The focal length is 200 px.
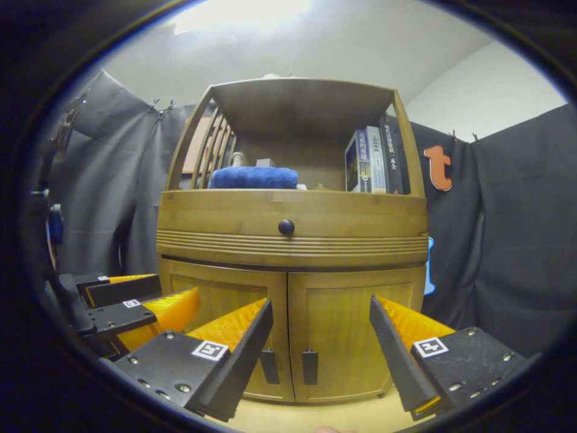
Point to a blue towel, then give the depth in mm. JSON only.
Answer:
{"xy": [254, 177], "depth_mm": 399}

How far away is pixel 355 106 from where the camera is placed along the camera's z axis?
618 millimetres

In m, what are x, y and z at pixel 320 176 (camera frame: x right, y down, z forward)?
(0.138, -0.201, 0.821)

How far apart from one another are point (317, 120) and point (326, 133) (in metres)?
0.101

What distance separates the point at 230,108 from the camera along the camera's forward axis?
2.282 ft

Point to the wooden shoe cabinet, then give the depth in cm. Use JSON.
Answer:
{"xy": [294, 211], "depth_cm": 35.0}

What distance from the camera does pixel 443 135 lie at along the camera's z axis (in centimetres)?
97.1

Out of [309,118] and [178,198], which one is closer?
[178,198]

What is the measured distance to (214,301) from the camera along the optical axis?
323 millimetres

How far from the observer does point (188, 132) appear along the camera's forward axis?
0.465 meters

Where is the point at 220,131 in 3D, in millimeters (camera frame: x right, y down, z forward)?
(-333, -448, 786)

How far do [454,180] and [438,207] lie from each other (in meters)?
0.246

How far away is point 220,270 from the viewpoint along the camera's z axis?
0.332 m

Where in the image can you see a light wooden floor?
(318,415)

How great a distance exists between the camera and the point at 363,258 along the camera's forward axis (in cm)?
31.9

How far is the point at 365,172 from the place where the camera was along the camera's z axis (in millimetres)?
513

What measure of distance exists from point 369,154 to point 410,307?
1.637 ft

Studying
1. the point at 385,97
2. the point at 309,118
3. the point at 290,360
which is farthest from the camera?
the point at 309,118

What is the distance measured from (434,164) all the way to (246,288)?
4.061 ft

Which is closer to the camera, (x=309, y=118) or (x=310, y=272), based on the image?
(x=310, y=272)
